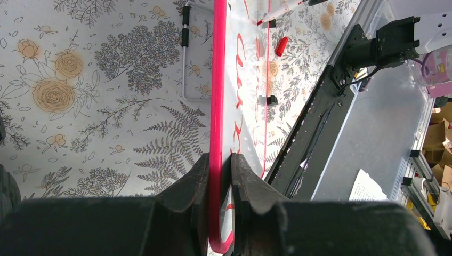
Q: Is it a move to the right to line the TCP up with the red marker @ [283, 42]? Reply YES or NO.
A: YES
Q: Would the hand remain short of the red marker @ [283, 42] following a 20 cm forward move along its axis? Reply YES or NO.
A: YES
